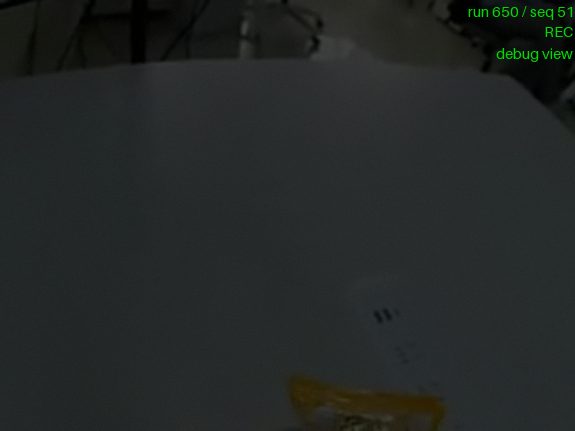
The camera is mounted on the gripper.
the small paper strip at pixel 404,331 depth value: 0.388 m
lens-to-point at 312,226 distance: 0.465 m
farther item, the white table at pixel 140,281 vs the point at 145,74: The point at 145,74
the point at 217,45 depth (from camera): 2.316 m
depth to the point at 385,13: 3.409 m
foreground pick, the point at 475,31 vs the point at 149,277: The point at 149,277
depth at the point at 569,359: 0.383 m
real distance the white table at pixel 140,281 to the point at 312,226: 0.182 m
